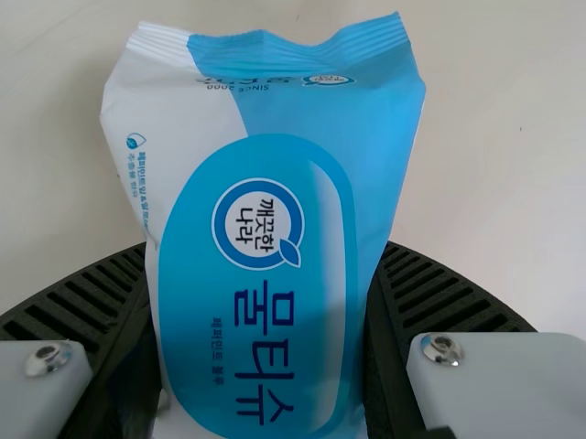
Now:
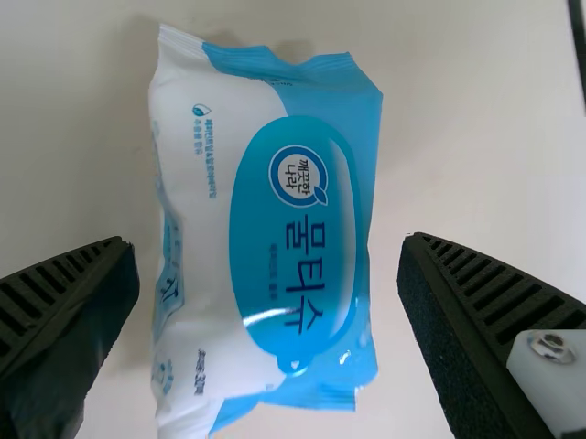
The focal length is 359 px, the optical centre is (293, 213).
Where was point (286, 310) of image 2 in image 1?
moved
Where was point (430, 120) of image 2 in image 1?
out of view
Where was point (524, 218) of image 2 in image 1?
out of view
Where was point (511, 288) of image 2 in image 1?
on the gripper
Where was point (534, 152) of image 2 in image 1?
out of view
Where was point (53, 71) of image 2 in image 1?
out of view
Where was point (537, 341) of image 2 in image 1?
on the gripper
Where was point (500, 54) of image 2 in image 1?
out of view
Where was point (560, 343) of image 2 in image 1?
on the gripper
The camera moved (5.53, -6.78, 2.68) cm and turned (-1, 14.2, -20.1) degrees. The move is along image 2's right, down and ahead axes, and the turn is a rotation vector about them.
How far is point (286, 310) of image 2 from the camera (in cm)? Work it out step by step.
In image 1: it moved, so can't triangulate
Depth by eye ≈ 10.4 cm
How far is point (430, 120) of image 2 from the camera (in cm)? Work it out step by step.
In image 1: out of view, so can't triangulate
Depth by eye ≈ 19.6 cm
